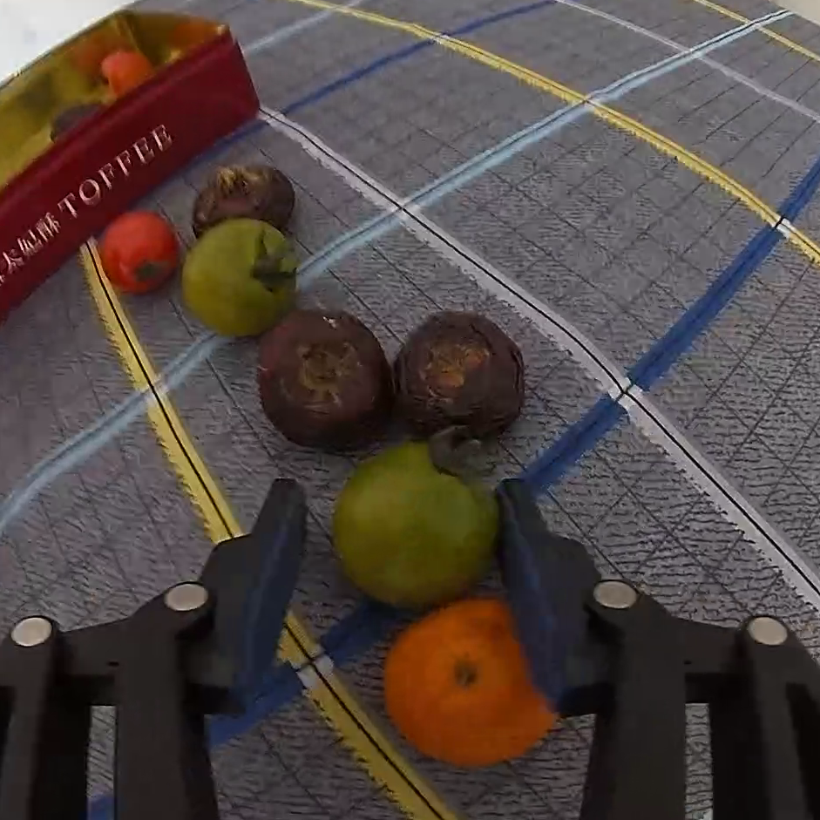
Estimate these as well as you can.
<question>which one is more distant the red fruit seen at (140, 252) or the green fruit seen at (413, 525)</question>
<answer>red fruit</answer>
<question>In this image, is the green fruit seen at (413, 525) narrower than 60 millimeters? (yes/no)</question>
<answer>Yes</answer>
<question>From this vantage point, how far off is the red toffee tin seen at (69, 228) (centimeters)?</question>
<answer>20.3</answer>
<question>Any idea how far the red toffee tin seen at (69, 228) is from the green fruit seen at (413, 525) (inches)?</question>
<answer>8.0</answer>
